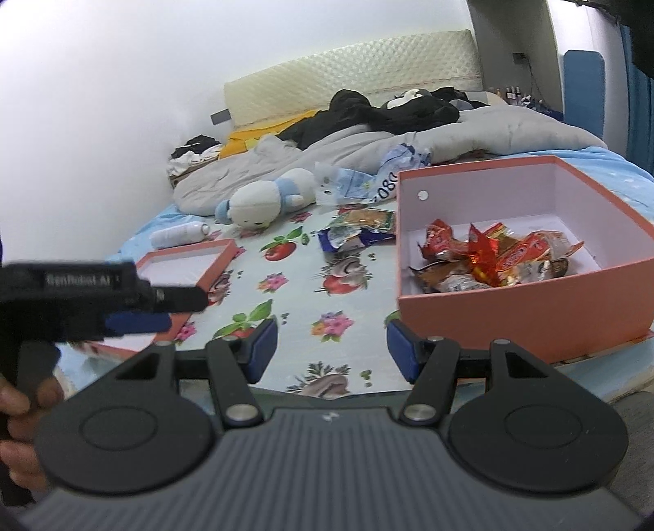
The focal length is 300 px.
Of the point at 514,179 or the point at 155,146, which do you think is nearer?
the point at 514,179

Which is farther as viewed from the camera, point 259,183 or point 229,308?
point 259,183

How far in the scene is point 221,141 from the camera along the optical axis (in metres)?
2.193

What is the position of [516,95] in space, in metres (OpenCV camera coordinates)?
(1.320, -1.129, 1.656)

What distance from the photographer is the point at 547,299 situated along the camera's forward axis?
0.633 ft

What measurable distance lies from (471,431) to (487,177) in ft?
1.685

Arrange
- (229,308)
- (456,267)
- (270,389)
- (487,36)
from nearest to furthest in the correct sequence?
1. (270,389)
2. (456,267)
3. (229,308)
4. (487,36)

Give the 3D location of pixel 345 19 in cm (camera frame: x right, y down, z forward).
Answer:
(9.6, -161.8, 164.0)

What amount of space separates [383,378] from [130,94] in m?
2.219

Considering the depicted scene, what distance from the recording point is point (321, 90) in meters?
1.849

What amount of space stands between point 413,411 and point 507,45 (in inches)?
94.63

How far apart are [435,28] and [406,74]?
0.449m

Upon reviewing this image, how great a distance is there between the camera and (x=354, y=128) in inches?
38.70

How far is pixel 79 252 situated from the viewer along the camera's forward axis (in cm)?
118.2

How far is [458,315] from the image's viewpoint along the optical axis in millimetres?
219

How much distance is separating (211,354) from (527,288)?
0.702 feet

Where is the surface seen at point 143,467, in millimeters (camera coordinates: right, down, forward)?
(-33, 37, 35)

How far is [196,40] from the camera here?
1.758 meters

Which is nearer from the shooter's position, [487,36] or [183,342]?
[183,342]

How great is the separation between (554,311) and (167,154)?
2.339m

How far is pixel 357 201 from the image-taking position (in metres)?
0.687

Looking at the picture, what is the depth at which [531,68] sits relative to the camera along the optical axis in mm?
1470

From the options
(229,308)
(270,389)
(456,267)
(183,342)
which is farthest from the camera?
(229,308)
